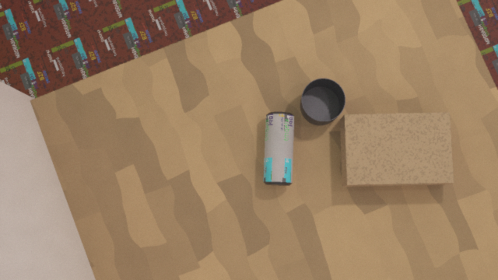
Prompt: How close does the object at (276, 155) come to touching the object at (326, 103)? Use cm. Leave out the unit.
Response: 1.7

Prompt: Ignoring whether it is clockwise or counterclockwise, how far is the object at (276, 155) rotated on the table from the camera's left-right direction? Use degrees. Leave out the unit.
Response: 88

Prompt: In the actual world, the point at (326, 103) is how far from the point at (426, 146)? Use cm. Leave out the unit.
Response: 20.4

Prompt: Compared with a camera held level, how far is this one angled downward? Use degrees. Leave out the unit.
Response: 83

